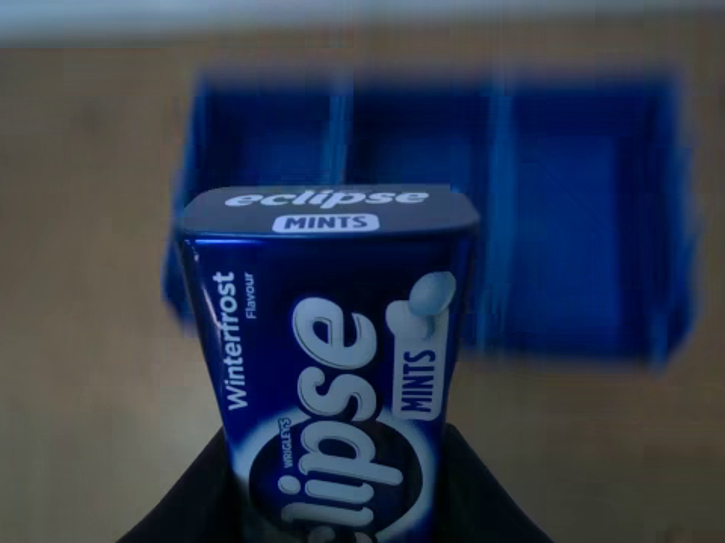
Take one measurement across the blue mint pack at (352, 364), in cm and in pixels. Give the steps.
True size ~ 3.3 cm
Endpoints: (207, 364), (453, 364)
Apparent size = 453 - 207 = 246 px
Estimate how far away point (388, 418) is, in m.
0.066
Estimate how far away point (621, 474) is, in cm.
31.3
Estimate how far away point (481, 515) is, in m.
0.062
